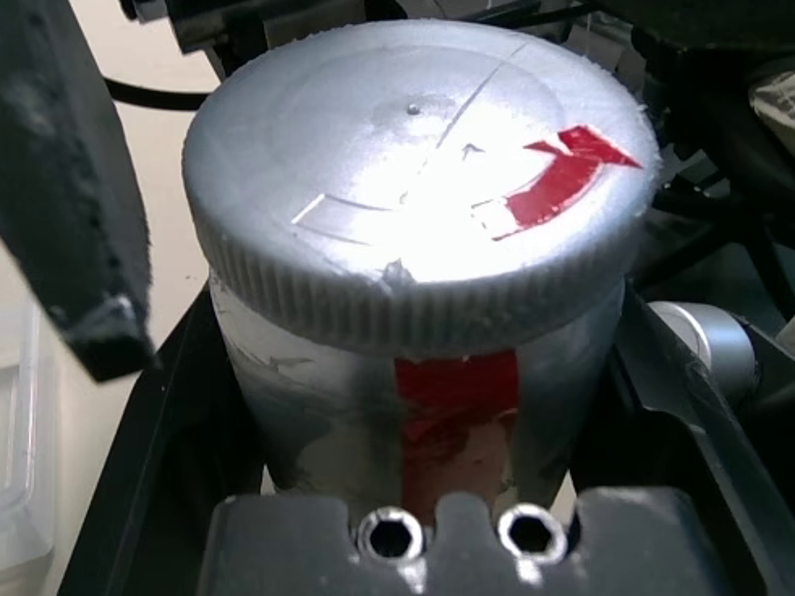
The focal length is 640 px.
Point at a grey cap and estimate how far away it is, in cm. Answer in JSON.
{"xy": [415, 190], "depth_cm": 7.4}
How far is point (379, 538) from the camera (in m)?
0.067
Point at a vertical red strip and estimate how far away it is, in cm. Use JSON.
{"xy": [462, 400], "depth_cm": 7.5}
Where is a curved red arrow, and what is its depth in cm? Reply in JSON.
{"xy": [573, 170], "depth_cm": 7.5}
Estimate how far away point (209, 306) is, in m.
0.108
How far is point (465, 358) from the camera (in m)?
0.071
